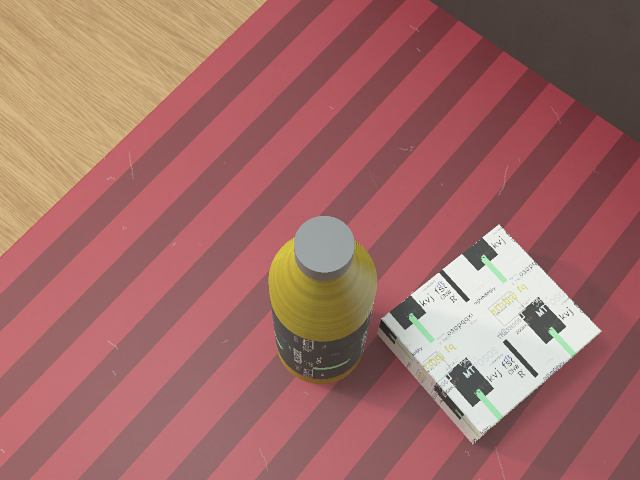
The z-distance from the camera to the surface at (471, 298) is twenty-three inches.
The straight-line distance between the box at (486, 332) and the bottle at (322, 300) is six inches.
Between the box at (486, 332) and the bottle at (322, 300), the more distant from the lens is the box.
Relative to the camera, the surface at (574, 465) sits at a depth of twenty-three inches.
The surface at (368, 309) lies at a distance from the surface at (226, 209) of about eight inches.
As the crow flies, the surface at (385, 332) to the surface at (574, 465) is six inches.
